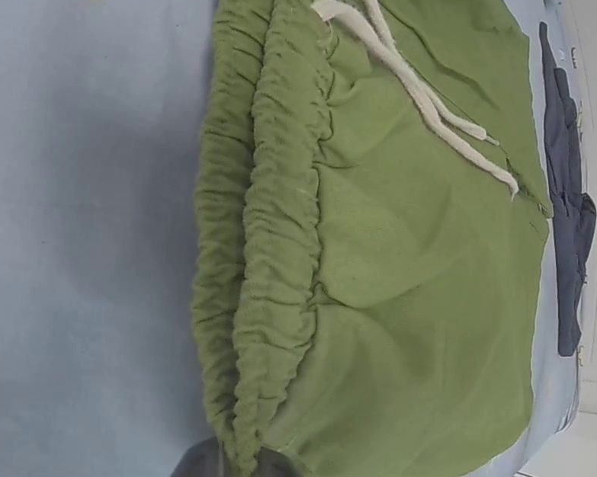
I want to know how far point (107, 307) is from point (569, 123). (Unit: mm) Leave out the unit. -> 892
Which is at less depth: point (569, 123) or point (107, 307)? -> point (107, 307)
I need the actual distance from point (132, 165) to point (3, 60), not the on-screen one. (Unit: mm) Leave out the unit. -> 46
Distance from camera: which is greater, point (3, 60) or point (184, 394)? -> point (184, 394)
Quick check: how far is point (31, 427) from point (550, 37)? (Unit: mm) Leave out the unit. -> 1086
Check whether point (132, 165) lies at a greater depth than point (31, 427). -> yes
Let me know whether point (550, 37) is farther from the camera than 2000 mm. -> no
